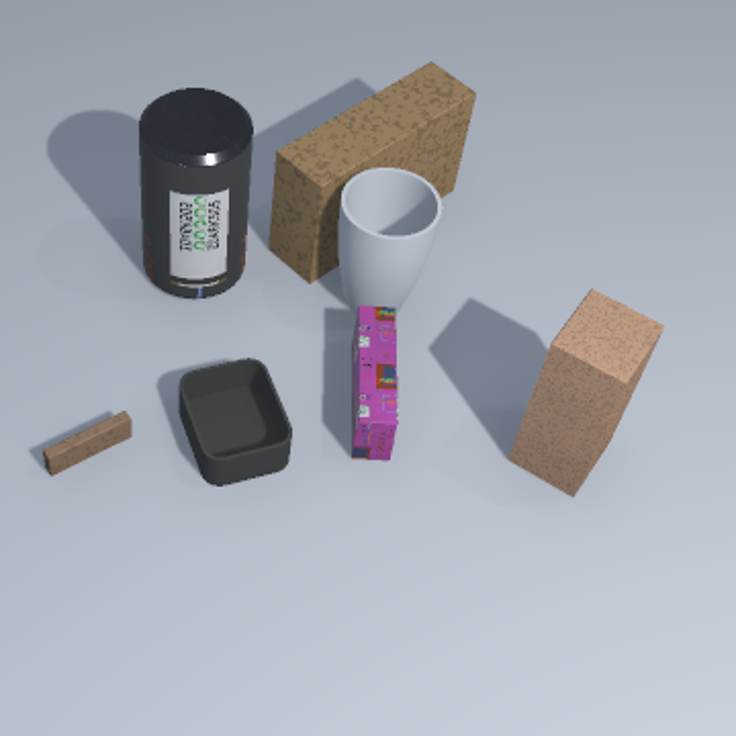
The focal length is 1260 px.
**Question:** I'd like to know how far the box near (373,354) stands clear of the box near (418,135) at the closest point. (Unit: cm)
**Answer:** 5 cm

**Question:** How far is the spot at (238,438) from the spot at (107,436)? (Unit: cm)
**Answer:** 8 cm

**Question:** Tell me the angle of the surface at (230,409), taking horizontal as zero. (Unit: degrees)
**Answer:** 0 degrees

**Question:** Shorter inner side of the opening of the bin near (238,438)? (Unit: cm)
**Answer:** 5 cm

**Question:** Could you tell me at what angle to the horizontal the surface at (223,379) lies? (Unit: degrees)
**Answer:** 89 degrees

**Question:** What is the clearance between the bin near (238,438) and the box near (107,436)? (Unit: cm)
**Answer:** 3 cm

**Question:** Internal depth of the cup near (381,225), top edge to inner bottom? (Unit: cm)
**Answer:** 8 cm

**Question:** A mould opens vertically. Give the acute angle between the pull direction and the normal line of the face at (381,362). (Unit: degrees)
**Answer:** 0 degrees

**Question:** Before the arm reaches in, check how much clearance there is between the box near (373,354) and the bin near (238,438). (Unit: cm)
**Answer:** 4 cm

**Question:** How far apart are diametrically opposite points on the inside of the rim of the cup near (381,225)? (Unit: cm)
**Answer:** 5 cm

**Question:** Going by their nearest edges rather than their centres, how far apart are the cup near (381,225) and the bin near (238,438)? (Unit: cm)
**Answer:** 8 cm

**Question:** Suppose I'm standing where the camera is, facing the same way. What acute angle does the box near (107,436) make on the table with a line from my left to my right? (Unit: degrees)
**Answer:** 37 degrees

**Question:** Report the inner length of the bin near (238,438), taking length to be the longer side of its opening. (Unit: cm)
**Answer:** 6 cm

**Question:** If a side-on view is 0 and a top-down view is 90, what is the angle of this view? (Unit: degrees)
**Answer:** 51 degrees

